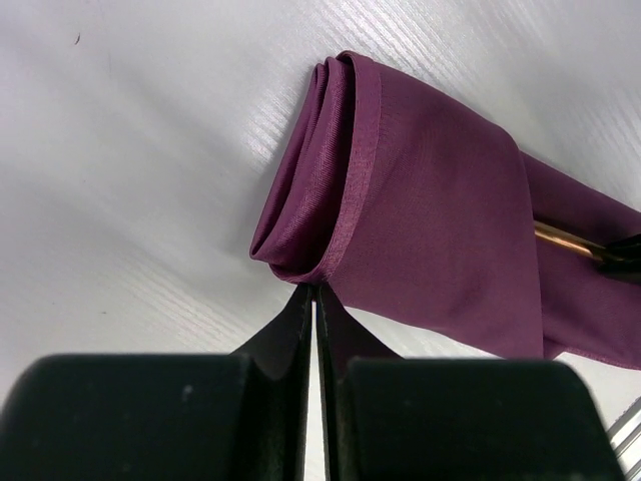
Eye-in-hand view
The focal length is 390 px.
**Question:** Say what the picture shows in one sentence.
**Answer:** A dark two-fingered gripper is at the edge of a folded maroon cloth on a pale surface.

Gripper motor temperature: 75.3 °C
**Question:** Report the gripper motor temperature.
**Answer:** The gripper motor temperature is 75.3 °C.

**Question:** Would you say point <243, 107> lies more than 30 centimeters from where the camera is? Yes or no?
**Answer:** no

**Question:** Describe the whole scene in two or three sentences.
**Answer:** A folded maroon cloth lies on a pale, slightly shiny surface, with the tips of the dark gripper at its near edge. A thin gold-coloured piece joined to something dark lies against the cloth on the right. Dark curved lines show in the bottom right corner.

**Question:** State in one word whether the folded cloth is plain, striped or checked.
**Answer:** Plain

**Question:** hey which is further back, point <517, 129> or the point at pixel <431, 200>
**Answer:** point <517, 129>

